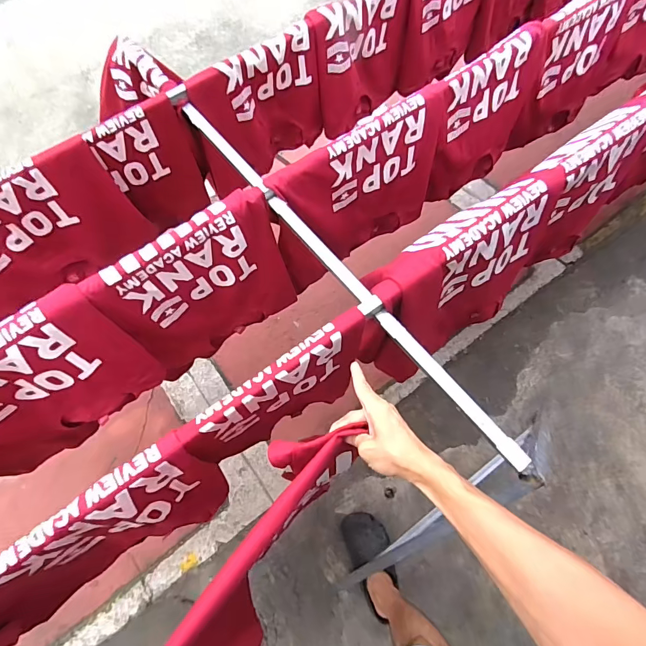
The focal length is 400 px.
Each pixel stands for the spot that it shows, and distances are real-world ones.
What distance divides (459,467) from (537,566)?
0.888 metres

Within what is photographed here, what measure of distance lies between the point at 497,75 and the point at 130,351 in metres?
0.954

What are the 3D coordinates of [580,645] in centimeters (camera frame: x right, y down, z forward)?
(18.8, 23.5, 29.5)

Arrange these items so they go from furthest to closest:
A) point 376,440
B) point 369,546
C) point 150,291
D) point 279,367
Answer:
point 369,546 > point 150,291 > point 279,367 > point 376,440

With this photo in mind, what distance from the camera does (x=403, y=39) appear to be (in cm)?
109.7

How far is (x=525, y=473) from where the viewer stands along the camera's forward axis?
21.06 inches

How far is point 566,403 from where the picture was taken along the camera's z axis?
1.198 m

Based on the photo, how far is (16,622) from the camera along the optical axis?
619 millimetres

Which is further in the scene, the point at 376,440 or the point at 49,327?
the point at 49,327

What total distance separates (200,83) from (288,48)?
0.224 meters

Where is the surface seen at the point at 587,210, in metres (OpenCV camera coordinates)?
(0.577, -0.246, 0.882)

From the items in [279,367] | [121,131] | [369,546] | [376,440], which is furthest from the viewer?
[369,546]

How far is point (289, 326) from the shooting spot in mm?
1368

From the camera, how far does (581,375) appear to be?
1.230 metres

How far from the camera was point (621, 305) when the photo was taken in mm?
1297

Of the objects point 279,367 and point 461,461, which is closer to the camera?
point 279,367

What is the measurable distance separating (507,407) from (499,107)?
2.655ft

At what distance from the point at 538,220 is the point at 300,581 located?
1.036 m

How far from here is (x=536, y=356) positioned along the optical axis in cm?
124.5

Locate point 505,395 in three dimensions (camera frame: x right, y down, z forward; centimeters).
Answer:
(54.8, 21.7, 121.3)

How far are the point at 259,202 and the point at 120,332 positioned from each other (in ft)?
1.136

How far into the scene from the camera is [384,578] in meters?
1.023
